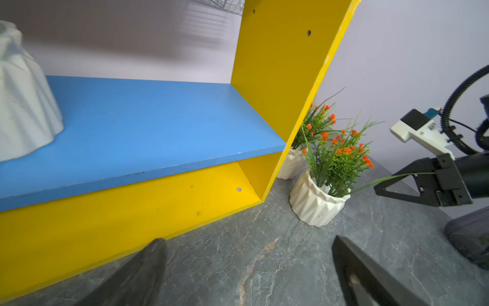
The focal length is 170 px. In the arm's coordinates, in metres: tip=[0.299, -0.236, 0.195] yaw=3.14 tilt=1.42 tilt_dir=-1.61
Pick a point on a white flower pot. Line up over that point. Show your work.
White flower pot: at (294, 161)
Where the gripper would land: below the image
Error right in the image ≈ 0.139 m
Error up in the image ≈ 0.246 m
Image right, in the arm's axes = (cos(yaw), sin(yaw)) = (cos(3.14), sin(3.14)) = (-1.000, 0.002)
Image up, in the arm's axes = (-sin(yaw), cos(yaw)) = (-0.002, -1.000)
Move = error right · image right + error up · image up = 0.139 · (-1.000, 0.002) + 0.246 · (-0.002, -1.000) = (-0.139, -0.246) m
Target = tip + move = (0.299, -0.236) + (-0.139, -0.246) = (0.160, -0.482) m
Distance to move = √((-0.139)² + (-0.246)²) = 0.283 m
Lined up already (within 0.02 m)? 0.283 ≥ 0.02, so no
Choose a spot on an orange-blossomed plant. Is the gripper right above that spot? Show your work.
Orange-blossomed plant: at (338, 161)
Where the gripper would land: below the image
Error right in the image ≈ 0.168 m
Error up in the image ≈ 0.171 m
Image right, in the arm's axes = (cos(yaw), sin(yaw)) = (cos(3.14), sin(3.14)) = (-1.000, 0.002)
Image up, in the arm's axes = (-sin(yaw), cos(yaw)) = (-0.002, -1.000)
Move = error right · image right + error up · image up = 0.168 · (-1.000, 0.002) + 0.171 · (-0.002, -1.000) = (-0.168, -0.171) m
Target = tip + move = (0.299, -0.236) + (-0.168, -0.171) = (0.131, -0.407) m
Distance to move = √((-0.168)² + (-0.171)²) = 0.240 m
Lined up (within 0.02 m)? 0.240 ≥ 0.02, so no
